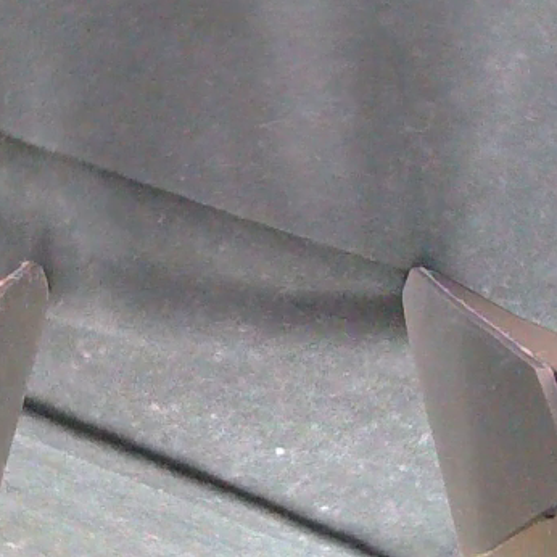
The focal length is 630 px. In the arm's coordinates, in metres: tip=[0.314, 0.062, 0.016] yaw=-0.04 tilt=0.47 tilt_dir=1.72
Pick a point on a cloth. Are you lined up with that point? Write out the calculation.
Cloth: at (243, 65)
Going straight down, the gripper lands at: (219, 284)
Error right in the image ≈ 0.006 m
Error up in the image ≈ 0.053 m
Image right, in the arm's axes = (cos(yaw), sin(yaw)) = (cos(-0.04), sin(-0.04)) = (0.999, -0.040)
Image up, in the arm's axes = (-sin(yaw), cos(yaw)) = (0.040, 0.999)
Move = error right × image right + error up × image up = 0.006 × (0.999, -0.040) + 0.053 × (0.040, 0.999) = (0.008, 0.053) m
New position = tip + move = (0.314, 0.062) + (0.008, 0.053) = (0.322, 0.115) m
Length of the move = √(0.008² + 0.053²) = 0.054 m
Lined up (within 0.02 m)? 0.054 ≥ 0.02, so no
